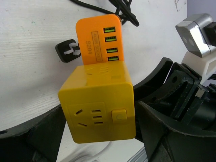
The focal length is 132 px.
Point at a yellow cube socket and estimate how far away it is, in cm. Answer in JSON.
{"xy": [98, 101], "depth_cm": 10.1}
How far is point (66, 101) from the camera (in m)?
0.10
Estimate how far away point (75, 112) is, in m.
0.11
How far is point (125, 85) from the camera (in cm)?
9.7
